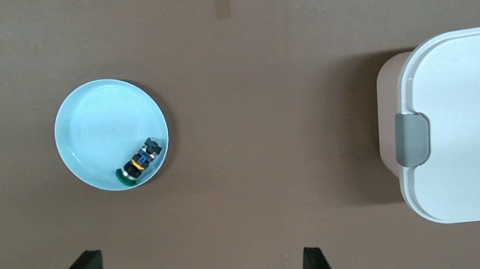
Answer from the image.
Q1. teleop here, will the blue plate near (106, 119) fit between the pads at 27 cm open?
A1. yes

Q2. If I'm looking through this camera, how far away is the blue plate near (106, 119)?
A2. I'd estimate 0.560 m.

